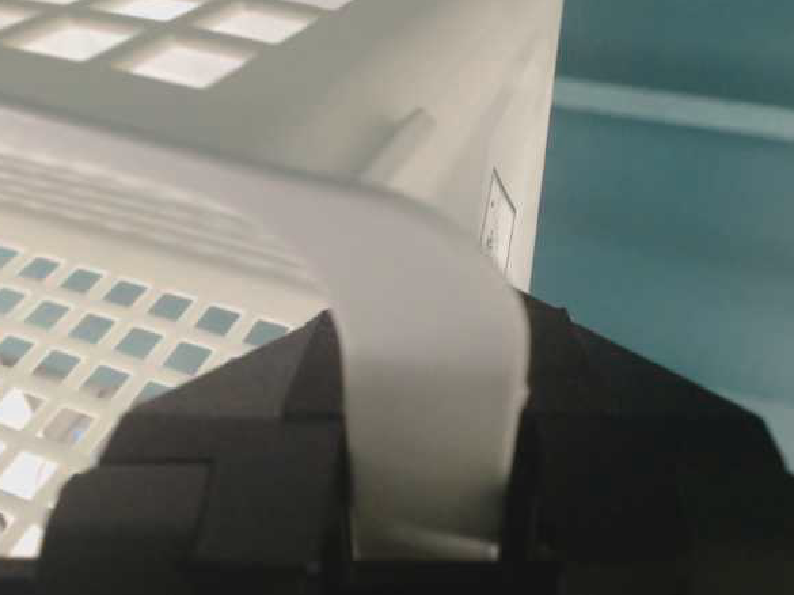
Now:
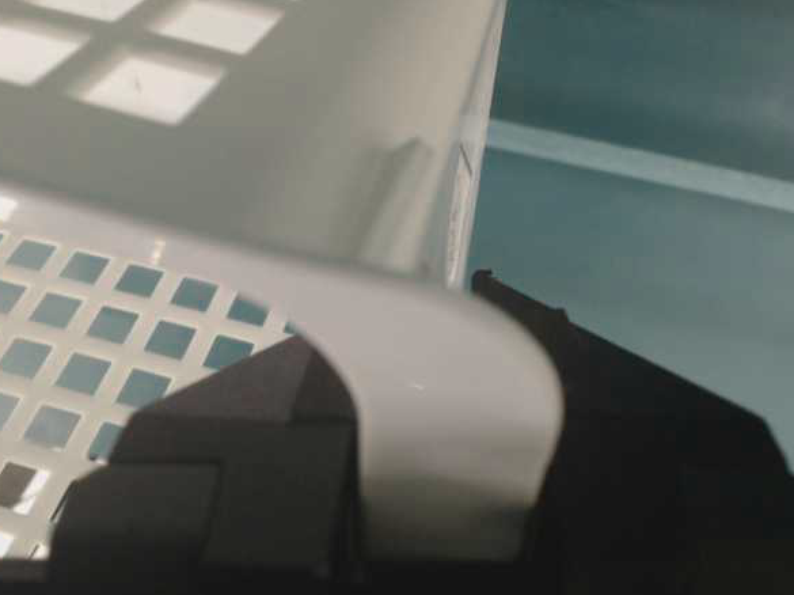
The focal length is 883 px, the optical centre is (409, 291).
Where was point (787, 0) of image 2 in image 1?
out of view
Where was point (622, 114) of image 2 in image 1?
[725, 71]
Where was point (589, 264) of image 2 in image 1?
[708, 226]
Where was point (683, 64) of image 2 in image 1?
[778, 15]
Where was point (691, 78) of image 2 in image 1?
[787, 28]
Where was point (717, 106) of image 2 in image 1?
out of view
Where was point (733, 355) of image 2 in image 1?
out of view
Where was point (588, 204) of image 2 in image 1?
[701, 165]
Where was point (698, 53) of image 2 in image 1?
[791, 3]
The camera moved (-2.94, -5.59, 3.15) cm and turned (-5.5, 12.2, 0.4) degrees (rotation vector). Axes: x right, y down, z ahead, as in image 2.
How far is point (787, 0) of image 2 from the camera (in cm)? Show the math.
Same point in image 1: out of view, so can't triangulate
Depth ≈ 28.1 cm
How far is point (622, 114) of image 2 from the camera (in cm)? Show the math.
Same point in image 1: (725, 71)
Lens distortion: small
Corrected for the turn = (725, 71) rotated by (5.5, -12.2, -0.4) degrees = (529, -9)
Shift in y = -9 − 114 = -123 px
Pixels from centre = -9 − 291 = -300 px
Depth = (focal length × move down − pixels from centre × move ahead) ÷ shift = (883 × (-5.59) − (-300) × 3.15) ÷ (-123) = (-4935.97 − (-945)) ÷ (-123) = -3990.97 ÷ (-123) = 32.4 cm
